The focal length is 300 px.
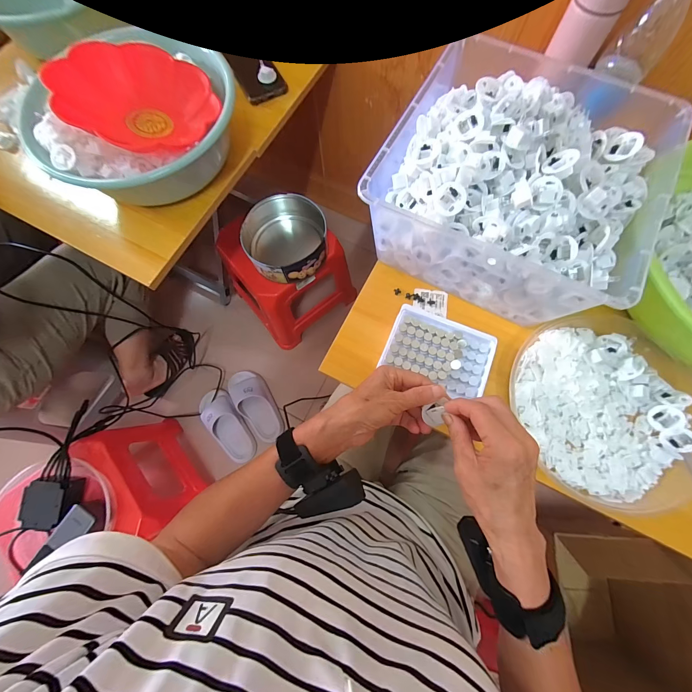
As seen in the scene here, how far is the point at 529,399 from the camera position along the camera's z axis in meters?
0.383

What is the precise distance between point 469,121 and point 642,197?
206 mm

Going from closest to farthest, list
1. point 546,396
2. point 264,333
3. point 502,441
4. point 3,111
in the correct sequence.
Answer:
point 502,441 < point 546,396 < point 3,111 < point 264,333

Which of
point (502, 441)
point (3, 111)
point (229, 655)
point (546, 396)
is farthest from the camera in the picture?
point (3, 111)

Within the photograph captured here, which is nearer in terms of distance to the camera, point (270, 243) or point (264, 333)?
point (270, 243)

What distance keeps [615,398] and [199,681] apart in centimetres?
49.2

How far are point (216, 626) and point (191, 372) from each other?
2.882ft

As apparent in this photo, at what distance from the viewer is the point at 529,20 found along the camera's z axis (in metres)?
0.456

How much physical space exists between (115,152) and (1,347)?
0.429 metres

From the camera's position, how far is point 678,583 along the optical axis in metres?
0.579

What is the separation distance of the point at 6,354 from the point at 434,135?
0.814m

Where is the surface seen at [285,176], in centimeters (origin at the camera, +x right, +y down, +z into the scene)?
(-20.5, -57.3, 103.2)

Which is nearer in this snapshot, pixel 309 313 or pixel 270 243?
pixel 270 243

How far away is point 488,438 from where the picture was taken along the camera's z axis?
249mm

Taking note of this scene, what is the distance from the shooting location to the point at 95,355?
71.2 centimetres

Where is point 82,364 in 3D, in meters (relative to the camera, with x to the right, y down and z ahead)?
(-0.592, 0.042, 0.683)

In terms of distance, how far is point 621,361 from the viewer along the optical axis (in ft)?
1.292

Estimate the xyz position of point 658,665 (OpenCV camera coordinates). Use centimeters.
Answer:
(66.9, 68.4, 65.2)

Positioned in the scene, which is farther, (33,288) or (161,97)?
(33,288)

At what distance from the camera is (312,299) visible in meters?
1.058

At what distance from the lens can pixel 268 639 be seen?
6.52 inches

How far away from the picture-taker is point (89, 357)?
2.268 feet

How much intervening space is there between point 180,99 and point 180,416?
0.783 meters
